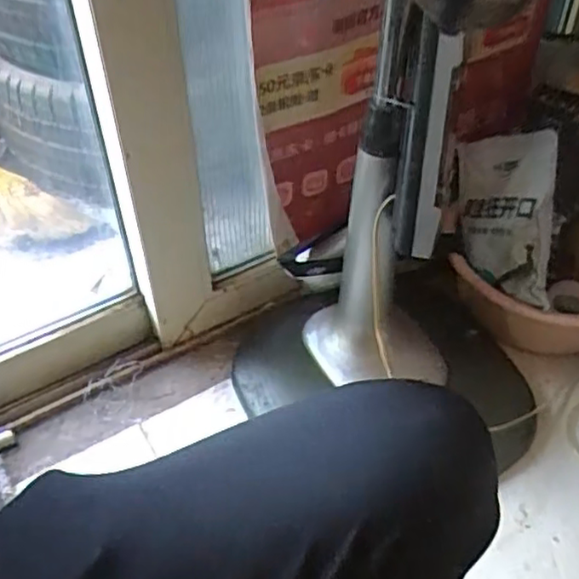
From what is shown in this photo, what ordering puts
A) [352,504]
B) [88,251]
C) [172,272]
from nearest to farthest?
[352,504] → [172,272] → [88,251]

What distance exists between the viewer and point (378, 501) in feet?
1.071

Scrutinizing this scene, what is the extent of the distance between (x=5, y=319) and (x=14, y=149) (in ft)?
1.011

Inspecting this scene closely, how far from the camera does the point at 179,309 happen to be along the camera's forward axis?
3.253 feet

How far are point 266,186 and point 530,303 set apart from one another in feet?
1.372

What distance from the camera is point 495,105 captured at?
3.393ft

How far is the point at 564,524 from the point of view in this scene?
810 mm

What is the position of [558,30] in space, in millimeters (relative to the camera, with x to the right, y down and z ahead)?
(378, -365, 939)

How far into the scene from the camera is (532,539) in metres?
0.812

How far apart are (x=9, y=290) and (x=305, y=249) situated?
0.597 metres

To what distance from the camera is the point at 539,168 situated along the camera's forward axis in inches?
31.97

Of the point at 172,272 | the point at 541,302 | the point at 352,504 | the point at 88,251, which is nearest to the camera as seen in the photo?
the point at 352,504

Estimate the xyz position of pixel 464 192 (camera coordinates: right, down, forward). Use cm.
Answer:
(25.1, -14.0, 95.6)

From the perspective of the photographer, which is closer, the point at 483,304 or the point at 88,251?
the point at 483,304

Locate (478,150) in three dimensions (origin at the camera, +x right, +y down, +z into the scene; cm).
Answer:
(26.7, -19.7, 93.9)

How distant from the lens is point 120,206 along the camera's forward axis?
0.815 metres

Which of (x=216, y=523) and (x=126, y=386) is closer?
(x=216, y=523)

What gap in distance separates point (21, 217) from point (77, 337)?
331mm

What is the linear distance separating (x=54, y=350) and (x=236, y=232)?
0.367 meters

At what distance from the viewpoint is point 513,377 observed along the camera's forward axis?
0.871 meters

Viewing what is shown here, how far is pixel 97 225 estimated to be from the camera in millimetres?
1162

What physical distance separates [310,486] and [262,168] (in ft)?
2.246

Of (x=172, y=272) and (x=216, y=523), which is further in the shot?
(x=172, y=272)
